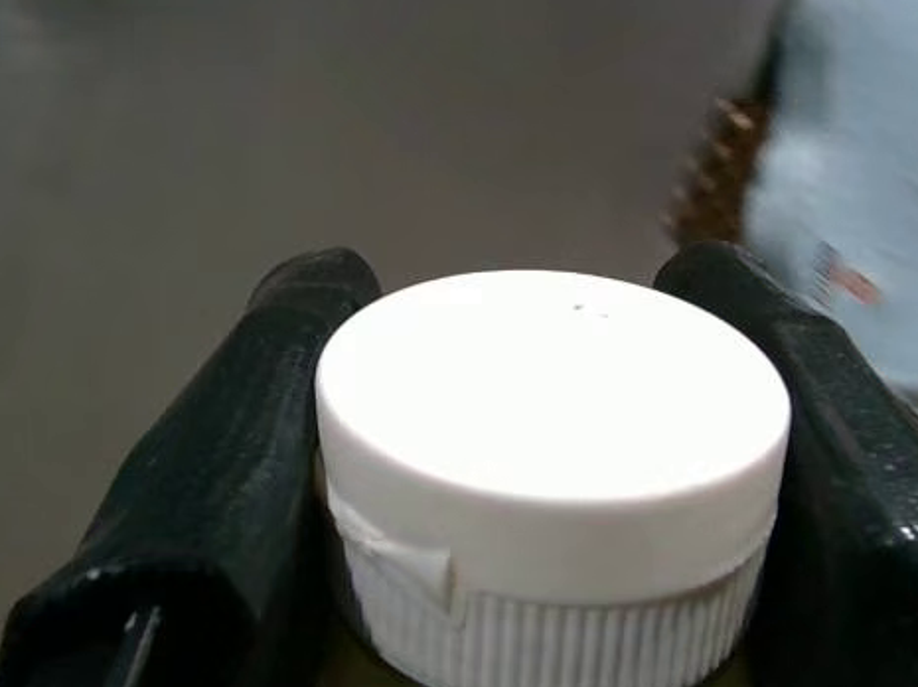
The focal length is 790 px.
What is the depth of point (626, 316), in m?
0.07
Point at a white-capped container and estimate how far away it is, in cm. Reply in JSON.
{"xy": [553, 447], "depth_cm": 5.7}
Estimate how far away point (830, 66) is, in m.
0.70
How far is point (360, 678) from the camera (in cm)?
6.1
